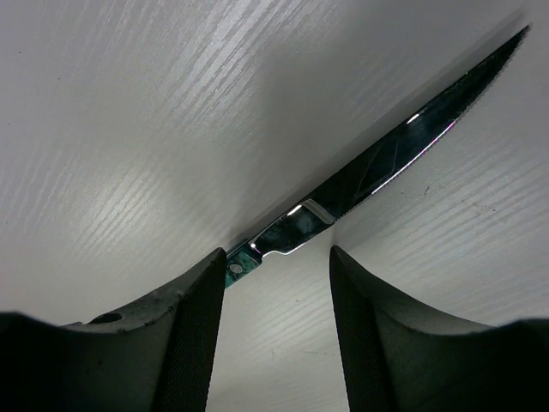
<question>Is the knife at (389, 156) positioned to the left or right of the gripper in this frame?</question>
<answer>right</answer>
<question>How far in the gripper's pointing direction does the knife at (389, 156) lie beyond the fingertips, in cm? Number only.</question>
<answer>0.7</answer>
